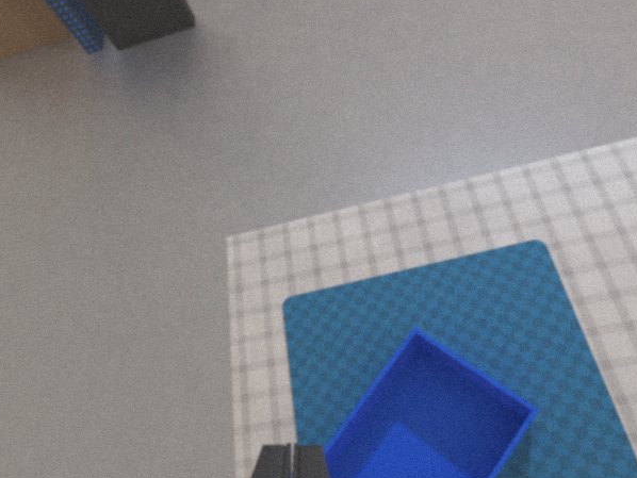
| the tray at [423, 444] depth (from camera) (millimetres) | 424 |
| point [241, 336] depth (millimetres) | 518 |
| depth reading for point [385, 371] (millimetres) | 424 |
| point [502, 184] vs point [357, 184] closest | point [502, 184] |
